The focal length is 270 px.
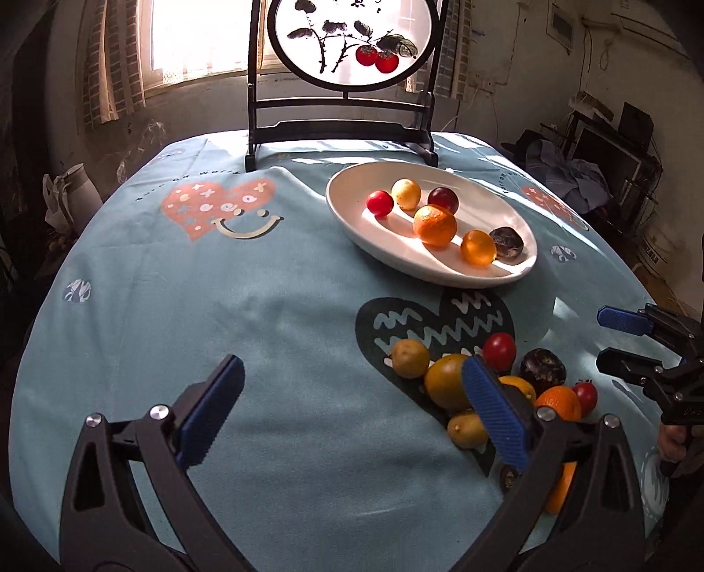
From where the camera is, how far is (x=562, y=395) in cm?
13.1

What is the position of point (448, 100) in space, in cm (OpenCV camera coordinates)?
(42.7, -79.7, 96.0)

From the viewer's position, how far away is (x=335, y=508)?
4.33 inches

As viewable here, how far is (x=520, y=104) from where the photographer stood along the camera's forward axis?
1007mm

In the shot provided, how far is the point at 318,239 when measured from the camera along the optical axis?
0.897 feet

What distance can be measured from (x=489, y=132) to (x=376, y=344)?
138.2cm

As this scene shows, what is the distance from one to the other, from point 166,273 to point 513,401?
0.27m

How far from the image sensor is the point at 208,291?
0.21m

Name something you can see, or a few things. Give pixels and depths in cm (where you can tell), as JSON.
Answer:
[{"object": "white oval plate", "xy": [352, 219]}, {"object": "white jug", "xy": [74, 193]}, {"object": "blue patterned tablecloth", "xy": [175, 308], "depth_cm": 18.9}, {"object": "round painted screen", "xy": [347, 39]}, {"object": "dark fruit", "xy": [542, 367], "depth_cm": 16.0}]

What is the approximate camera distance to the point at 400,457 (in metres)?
0.14

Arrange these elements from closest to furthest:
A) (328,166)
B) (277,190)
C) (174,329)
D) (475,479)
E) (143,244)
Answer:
(475,479), (174,329), (143,244), (277,190), (328,166)

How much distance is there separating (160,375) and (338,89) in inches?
19.60

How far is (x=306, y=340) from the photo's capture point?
0.19m

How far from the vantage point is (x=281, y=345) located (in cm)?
18.4

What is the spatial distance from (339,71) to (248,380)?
493 mm

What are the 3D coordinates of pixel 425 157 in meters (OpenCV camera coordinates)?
(0.149, -0.247, 0.496)

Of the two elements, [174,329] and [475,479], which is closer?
[475,479]

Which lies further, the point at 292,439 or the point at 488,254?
the point at 488,254
